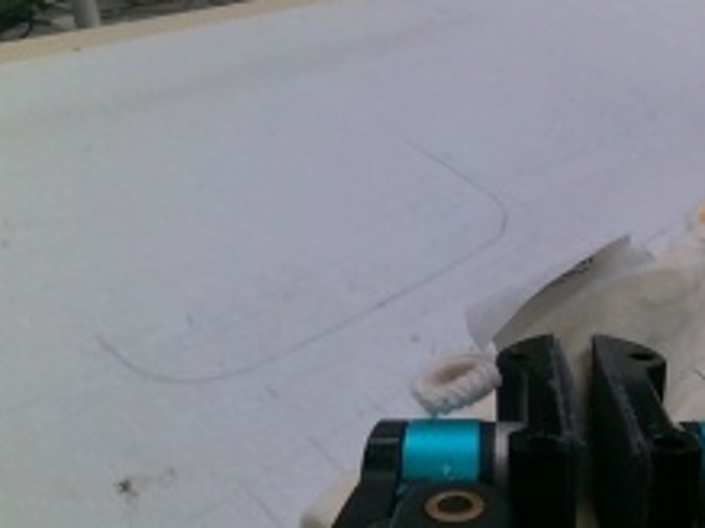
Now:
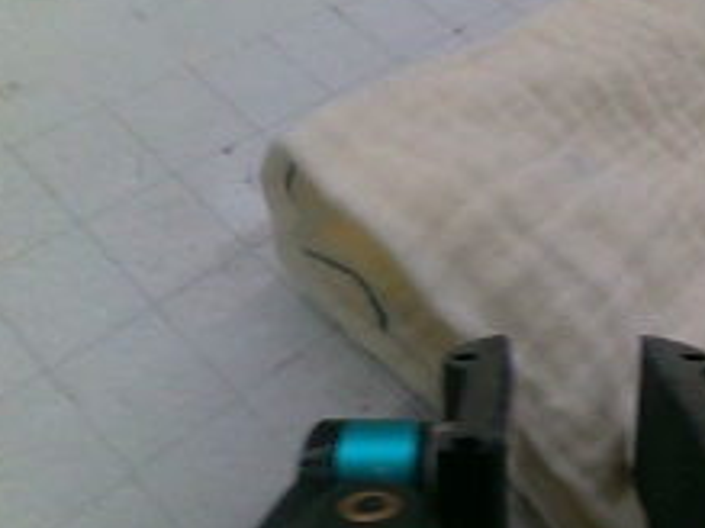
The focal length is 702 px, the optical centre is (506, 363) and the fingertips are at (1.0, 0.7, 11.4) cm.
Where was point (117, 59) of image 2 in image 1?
[256, 438]
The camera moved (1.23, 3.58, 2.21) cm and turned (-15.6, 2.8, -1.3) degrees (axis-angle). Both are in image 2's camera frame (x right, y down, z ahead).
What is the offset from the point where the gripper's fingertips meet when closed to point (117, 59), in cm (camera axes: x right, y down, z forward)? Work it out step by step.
In image 1: (256, 438)
Lens distortion: small
Without the rotation = (256, 438) rotated by (15.6, -2.8, 1.3) degrees = (214, 239)
Disparity in y = 239 - 59 = 180 px
Pixels from centre = 239 - 363 = -124 px
Depth = (focal length × move down - pixels from centre × move ahead) / disparity = (702 × 3.58 - (-124) × 2.21) / 180 = (2513.16 - (-274.04)) / 180 = 2787.2 / 180 = 15.5 cm
Right of the camera = (x - centre x) × depth / focal length = (117 - 506) × 15.5 / 702 = -8.6 cm
Down from the camera = (y - centre y) × depth / focal length = (59 - 363) × 15.5 / 702 = -6.7 cm
From the fingertips = (right, down, depth) - fingertips = (-8.6, -6.7, 15.5) - (1.0, 0.7, 11.4) = (-9.6, -7.4, 4.1) cm
Would closing now pinch that exact spot? no
